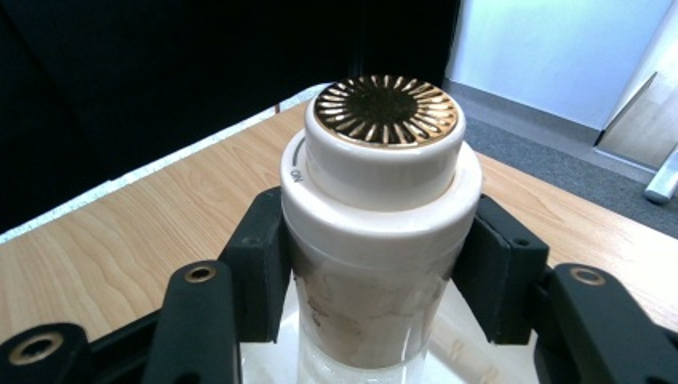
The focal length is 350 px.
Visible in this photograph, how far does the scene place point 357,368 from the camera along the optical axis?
91mm

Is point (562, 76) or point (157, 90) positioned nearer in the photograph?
point (157, 90)

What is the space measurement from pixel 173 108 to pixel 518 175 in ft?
3.469

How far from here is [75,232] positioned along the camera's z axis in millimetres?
352

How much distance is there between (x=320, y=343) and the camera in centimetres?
9.1

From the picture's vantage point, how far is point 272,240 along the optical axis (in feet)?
0.242

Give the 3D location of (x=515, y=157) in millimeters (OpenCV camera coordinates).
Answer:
(766, -152, 1486)

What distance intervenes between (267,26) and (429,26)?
0.753 metres

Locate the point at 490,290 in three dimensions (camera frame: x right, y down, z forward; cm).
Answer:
(3.4, 2.2, 7.8)

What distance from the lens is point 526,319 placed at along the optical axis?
2.91 inches

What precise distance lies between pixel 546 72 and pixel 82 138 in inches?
66.46

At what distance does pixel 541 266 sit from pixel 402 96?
0.045 metres

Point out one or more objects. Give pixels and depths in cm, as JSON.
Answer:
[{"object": "white grinder jar", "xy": [381, 232], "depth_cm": 6.0}]

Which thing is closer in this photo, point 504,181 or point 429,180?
point 429,180

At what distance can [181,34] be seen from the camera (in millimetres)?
1029

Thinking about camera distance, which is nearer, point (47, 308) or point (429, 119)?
point (429, 119)

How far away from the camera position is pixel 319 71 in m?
1.441

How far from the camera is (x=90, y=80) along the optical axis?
3.039 feet
